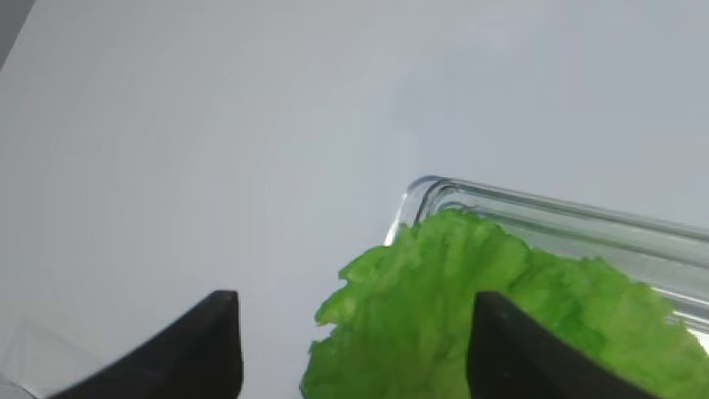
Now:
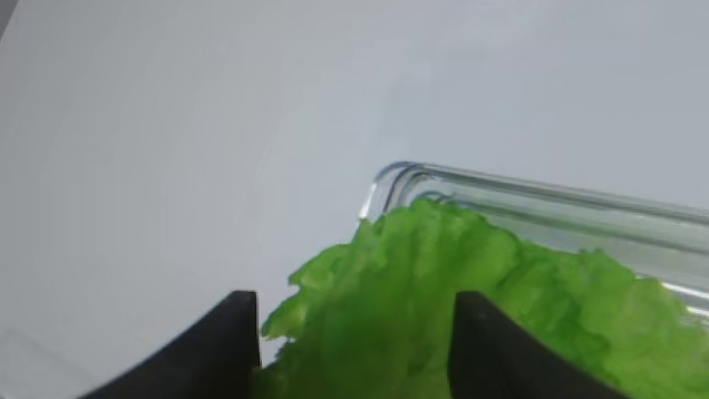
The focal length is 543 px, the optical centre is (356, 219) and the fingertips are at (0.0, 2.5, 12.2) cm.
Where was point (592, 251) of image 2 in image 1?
[593, 258]
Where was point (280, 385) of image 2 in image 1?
[332, 359]
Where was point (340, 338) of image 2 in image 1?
[382, 326]
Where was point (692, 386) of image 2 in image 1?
[675, 375]
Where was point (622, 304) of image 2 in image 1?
[617, 305]
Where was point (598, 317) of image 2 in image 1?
[596, 315]
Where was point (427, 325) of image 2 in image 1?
[450, 320]
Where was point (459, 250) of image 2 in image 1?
[480, 254]
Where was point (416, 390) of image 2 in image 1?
[440, 375]
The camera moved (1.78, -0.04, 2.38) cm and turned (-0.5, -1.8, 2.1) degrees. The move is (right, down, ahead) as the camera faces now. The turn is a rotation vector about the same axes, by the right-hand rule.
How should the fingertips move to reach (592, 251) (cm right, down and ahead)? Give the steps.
Match in image 1: (593, 258)
Lens distortion: small
Without the rotation = (593, 258) rotated by (0.5, 1.8, -2.1) degrees = (615, 245)
Shift in x = 615 - 592 = 23 px
Pixels from centre = 615 - 356 = 259 px
Depth = (focal length * move right - pixels from centre * move ahead) / shift = (543 * 1.78 - 259 * 2.38) / 23 = (966.54 - 616.42) / 23 = 350.12 / 23 = 15.2 cm
Right of the camera = (x - centre x) * depth / focal length = (592 - 356) * 15.2 / 543 = 6.6 cm
Down from the camera = (y - centre y) * depth / focal length = (251 - 219) * 15.2 / 543 = 0.9 cm
Offset = (right, down, depth) - fingertips = (6.6, 0.9, 15.2) - (0.0, 2.5, 12.2) = (6.6, -1.6, 3.0) cm
Between the fingers? no
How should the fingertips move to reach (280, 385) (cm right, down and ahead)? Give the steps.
Match in image 1: (332, 359)
Lens distortion: small
Without the rotation = (332, 359) rotated by (0.5, 1.8, -2.1) degrees = (354, 354)
Shift in x = 354 - 280 = 74 px
Pixels from centre = 354 - 356 = -2 px
Depth = (focal length * move right - pixels from centre * move ahead) / shift = (543 * 1.78 - (-2) * 2.38) / 74 = (966.54 - (-4.76)) / 74 = 971.3 / 74 = 13.1 cm
Right of the camera = (x - centre x) * depth / focal length = (280 - 356) * 13.1 / 543 = -1.8 cm
Down from the camera = (y - centre y) * depth / focal length = (385 - 219) * 13.1 / 543 = 4.0 cm
Offset = (right, down, depth) - fingertips = (-1.8, 4.0, 13.1) - (0.0, 2.5, 12.2) = (-1.8, 1.5, 0.9) cm
Between the fingers? maybe
